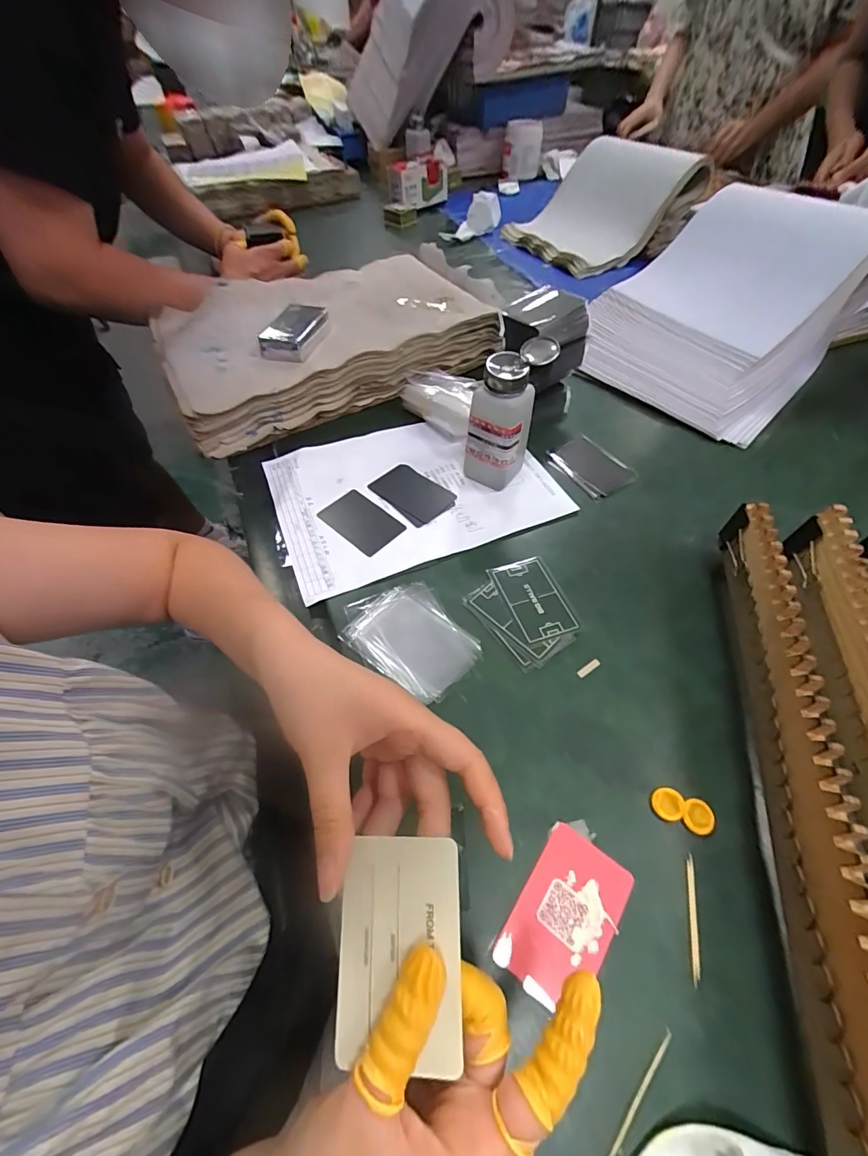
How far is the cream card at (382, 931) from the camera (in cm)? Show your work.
Endpoints: (412, 837), (412, 1077)
Physical size ~ 10.7 cm
Size in pixels = 1077 - 837 = 240 px
Focal length ~ 430 px
Depth = focal length * physical size / size in pixels = 430 * 10.7 / 240 = 19.2 cm
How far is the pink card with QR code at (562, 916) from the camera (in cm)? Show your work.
Endpoints: (601, 850), (528, 994)
Physical size ~ 9.8 cm
Size in pixels = sqrt((601 - 528)**2 + (994 - 850)**2) = 161 px
Depth = focal length * physical size / size in pixels = 430 * 9.8 / 161 = 26.2 cm
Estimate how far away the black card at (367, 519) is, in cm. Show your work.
Endpoints: (335, 500), (389, 543)
Physical size ~ 7.2 cm
Size in pixels = sqrt((389 - 335)**2 + (543 - 500)**2) = 69 px
Depth = focal length * physical size / size in pixels = 430 * 7.2 / 69 = 44.9 cm
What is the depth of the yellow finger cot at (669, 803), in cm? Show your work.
Endpoints: (649, 802), (685, 802)
Physical size ~ 2.5 cm
Size in pixels = 685 - 649 = 36 px
Depth = focal length * physical size / size in pixels = 430 * 2.5 / 36 = 29.9 cm
